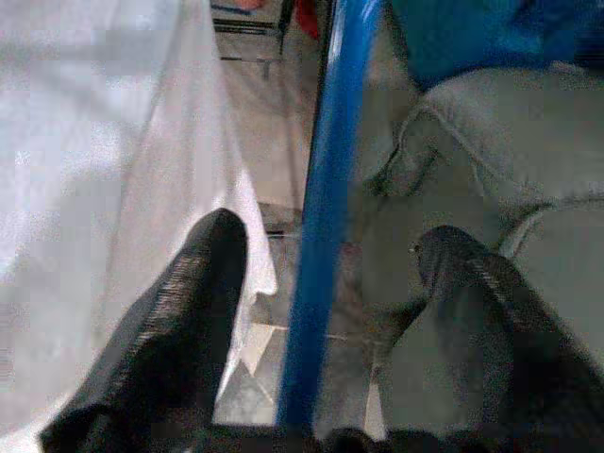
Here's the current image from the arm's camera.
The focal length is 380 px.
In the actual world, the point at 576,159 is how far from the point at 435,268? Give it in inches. Approximately 14.0 in.
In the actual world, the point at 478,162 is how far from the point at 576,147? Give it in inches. Approximately 3.7 in.
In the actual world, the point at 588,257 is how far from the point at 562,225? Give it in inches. Approximately 1.4 in.
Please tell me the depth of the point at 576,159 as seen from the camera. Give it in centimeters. I'd say 35.8 cm.
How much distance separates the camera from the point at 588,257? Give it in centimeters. I'd estimate 33.0 cm.
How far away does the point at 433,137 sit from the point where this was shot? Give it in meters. Close to 0.513 m.
